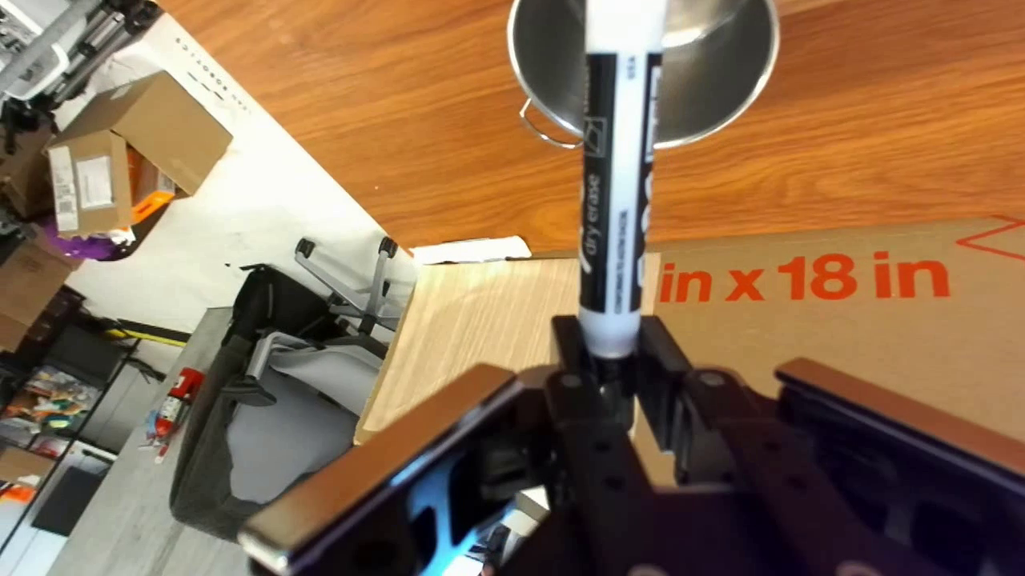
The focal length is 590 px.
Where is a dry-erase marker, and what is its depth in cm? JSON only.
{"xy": [625, 26], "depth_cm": 12.2}
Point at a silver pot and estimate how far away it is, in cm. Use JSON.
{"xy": [721, 41], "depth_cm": 25.6}
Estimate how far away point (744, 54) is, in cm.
23.0
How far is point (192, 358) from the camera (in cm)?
299.0
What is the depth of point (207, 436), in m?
1.904
